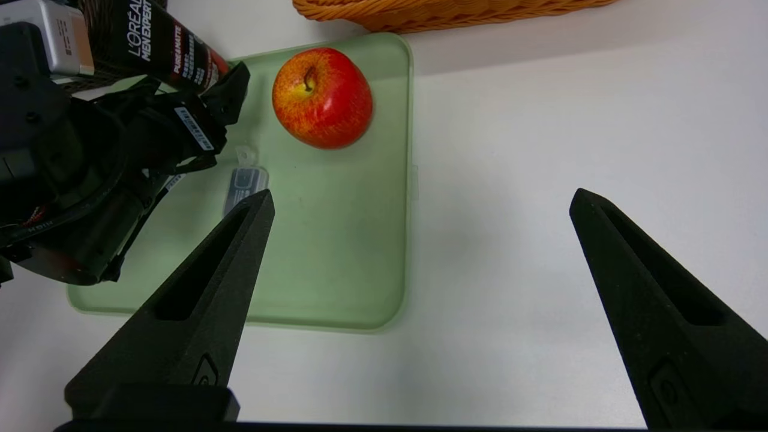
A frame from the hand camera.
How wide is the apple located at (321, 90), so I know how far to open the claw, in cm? Roughly 8.3 centimetres.
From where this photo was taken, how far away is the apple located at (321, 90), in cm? Roughly 29.6 centimetres.
